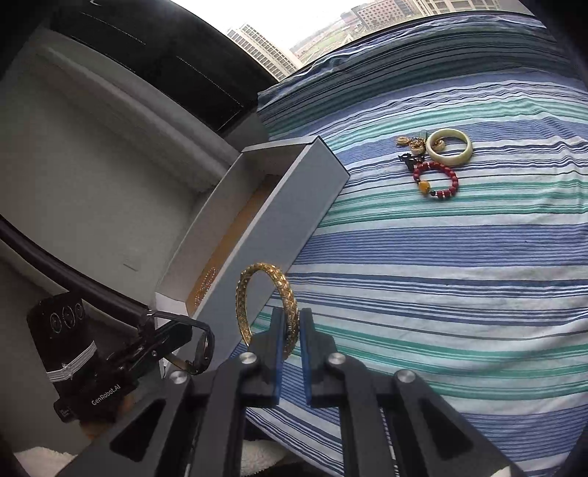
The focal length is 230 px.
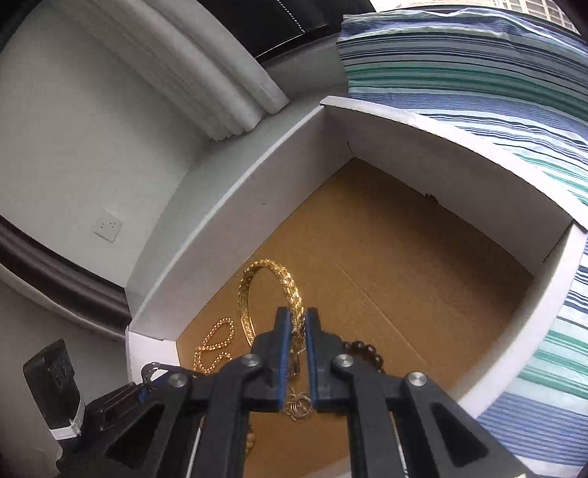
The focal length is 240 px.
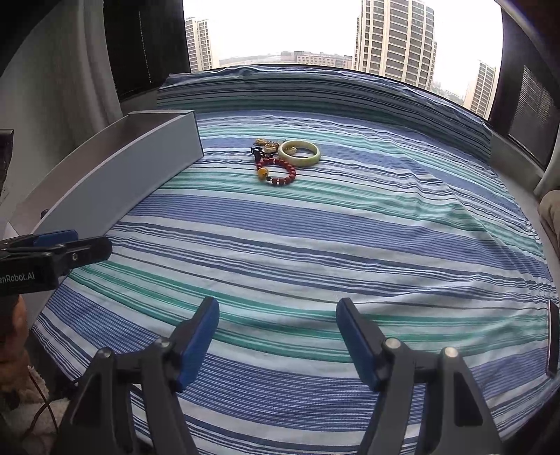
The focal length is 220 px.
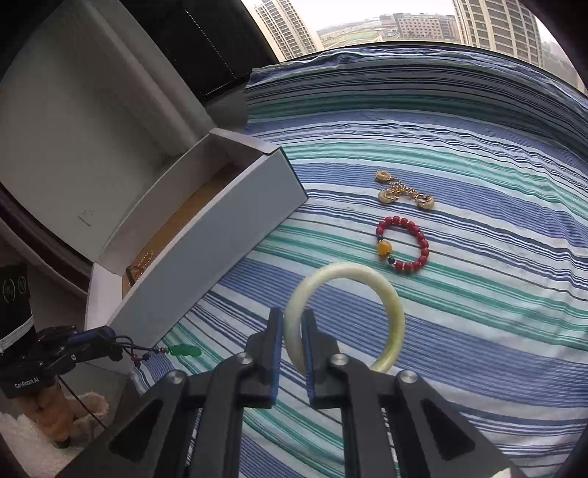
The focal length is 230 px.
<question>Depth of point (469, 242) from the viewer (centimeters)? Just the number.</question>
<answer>19.9</answer>
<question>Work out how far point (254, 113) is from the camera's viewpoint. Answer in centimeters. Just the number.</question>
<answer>60.9</answer>
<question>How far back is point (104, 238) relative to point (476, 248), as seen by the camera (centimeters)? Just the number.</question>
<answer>61.8</answer>
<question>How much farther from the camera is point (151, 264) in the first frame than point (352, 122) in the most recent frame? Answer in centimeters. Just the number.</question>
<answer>56.9</answer>
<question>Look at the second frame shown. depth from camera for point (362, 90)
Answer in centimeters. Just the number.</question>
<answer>39.5</answer>
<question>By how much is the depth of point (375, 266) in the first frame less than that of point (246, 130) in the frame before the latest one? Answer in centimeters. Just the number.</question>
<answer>18.7</answer>
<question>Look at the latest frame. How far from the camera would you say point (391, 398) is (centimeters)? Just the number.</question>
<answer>6.3</answer>
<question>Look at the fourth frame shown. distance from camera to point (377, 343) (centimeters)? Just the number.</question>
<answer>19.8</answer>
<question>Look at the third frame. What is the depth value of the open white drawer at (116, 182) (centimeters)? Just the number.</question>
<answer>25.2</answer>
